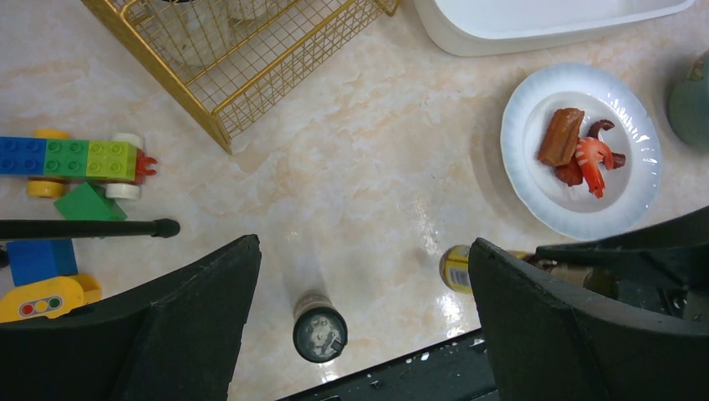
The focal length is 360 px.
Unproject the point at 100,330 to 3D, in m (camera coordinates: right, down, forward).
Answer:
(-0.044, 0.022, 0.061)

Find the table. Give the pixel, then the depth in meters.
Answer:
(351, 159), 0.400 meters

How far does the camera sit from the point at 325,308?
0.27 meters

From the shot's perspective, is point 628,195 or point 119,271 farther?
point 628,195

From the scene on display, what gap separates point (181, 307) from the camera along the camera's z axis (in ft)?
0.29

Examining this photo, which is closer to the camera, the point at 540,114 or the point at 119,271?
the point at 119,271

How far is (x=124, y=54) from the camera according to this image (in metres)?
0.37

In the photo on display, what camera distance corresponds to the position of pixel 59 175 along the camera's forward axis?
0.991 ft

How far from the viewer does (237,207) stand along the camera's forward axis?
14.59 inches

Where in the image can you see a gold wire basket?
(277, 75)

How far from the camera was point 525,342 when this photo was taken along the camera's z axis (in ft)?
0.32

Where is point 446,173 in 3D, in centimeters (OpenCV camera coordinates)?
(9.9, -3.2, 41.9)

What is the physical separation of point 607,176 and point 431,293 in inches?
10.27

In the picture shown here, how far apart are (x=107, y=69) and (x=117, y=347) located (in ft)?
1.32

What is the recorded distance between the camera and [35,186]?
0.32 meters

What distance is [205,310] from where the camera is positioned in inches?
3.96

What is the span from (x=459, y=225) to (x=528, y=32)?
0.21 meters

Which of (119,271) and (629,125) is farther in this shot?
(629,125)

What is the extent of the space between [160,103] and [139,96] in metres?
0.02
